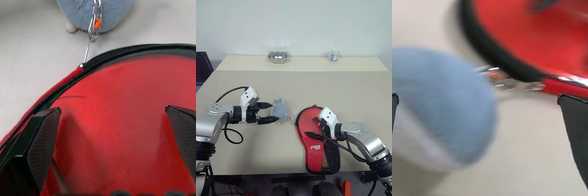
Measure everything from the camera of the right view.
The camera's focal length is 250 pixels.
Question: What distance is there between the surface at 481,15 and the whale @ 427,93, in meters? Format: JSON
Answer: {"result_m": 0.120}

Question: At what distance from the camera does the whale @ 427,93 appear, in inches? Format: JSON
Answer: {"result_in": 4.8}

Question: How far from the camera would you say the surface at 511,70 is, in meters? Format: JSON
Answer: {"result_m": 0.195}

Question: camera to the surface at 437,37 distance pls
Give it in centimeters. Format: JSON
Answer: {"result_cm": 20.6}

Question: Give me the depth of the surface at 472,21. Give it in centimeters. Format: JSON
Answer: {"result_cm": 21.2}

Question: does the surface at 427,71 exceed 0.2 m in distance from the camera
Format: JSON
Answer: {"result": false}

